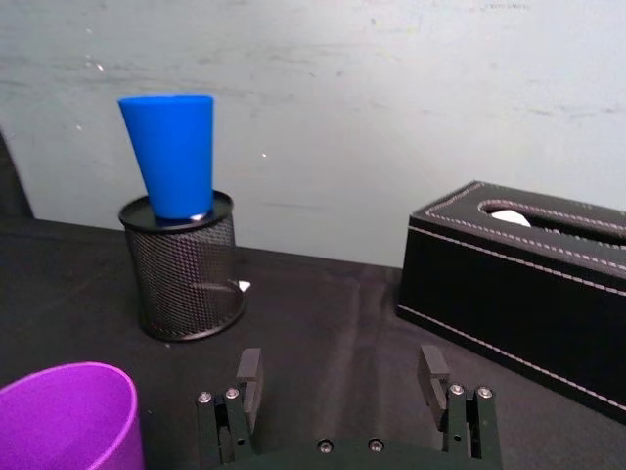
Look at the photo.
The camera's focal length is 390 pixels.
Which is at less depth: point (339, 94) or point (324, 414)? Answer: point (324, 414)
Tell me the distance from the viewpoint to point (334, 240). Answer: 28.4 inches
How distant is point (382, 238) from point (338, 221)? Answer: 3.3 inches
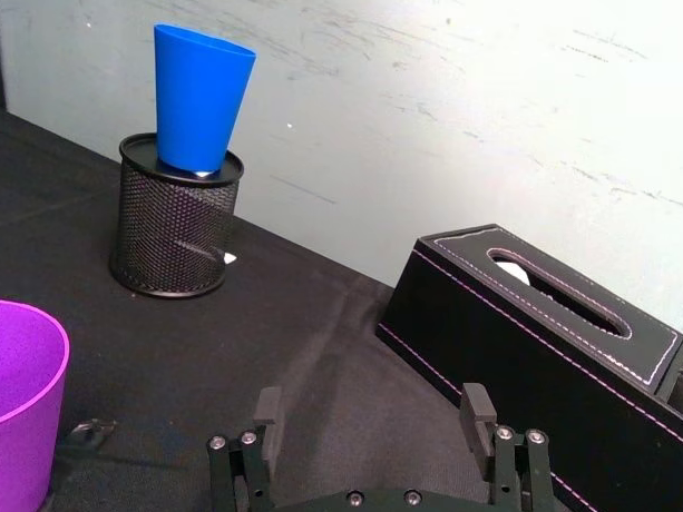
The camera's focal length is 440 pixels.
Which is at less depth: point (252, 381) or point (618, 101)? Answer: point (252, 381)
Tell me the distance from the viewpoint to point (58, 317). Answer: 10.9 inches
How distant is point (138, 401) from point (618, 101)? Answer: 23.8 inches
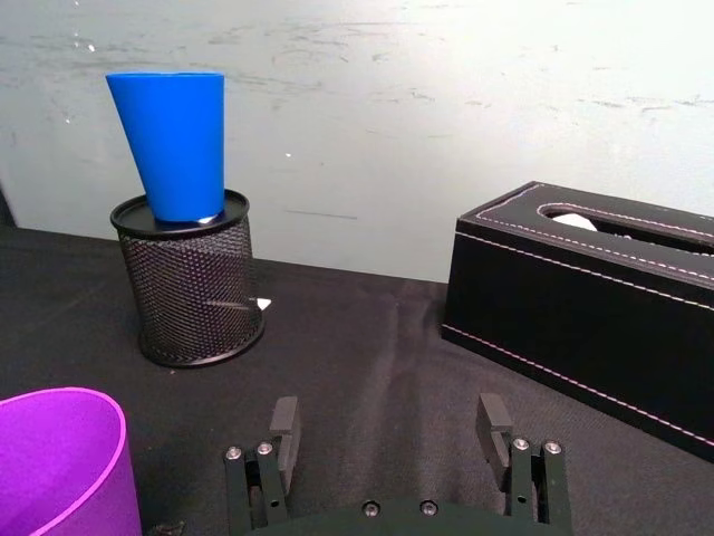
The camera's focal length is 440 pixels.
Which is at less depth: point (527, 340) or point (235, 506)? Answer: point (235, 506)
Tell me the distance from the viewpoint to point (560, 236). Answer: 10.2 inches
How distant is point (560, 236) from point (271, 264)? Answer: 10.5 inches
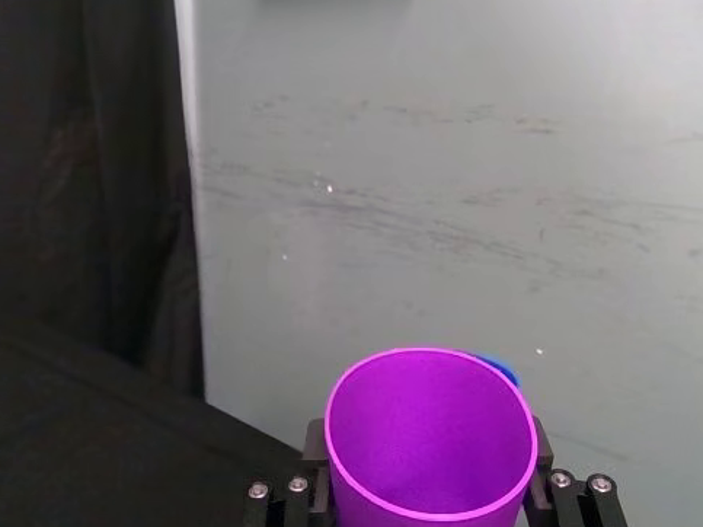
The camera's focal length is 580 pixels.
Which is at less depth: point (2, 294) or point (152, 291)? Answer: point (2, 294)
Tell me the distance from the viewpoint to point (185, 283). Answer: 39.6 inches
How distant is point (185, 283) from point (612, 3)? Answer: 30.3 inches
